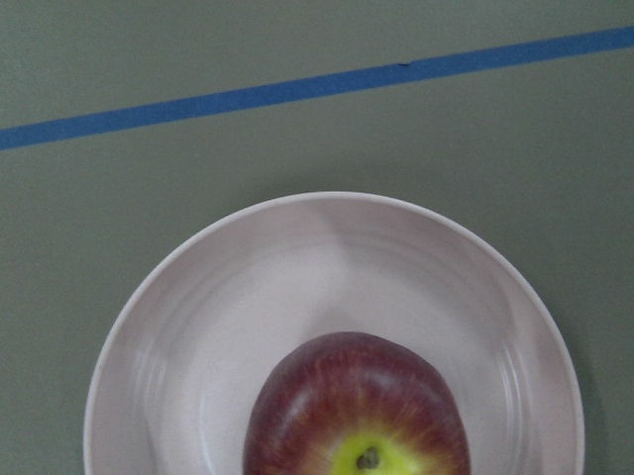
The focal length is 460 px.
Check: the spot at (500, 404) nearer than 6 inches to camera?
No.
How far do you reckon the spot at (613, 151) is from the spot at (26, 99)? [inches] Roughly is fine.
Just about 11 inches.
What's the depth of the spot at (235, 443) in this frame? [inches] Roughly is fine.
Somewhere near 8 inches.
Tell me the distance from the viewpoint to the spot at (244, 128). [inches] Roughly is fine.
It's about 9 inches away.
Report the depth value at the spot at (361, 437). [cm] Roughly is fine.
15 centimetres.
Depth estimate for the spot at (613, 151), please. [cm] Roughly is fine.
Around 21 centimetres.
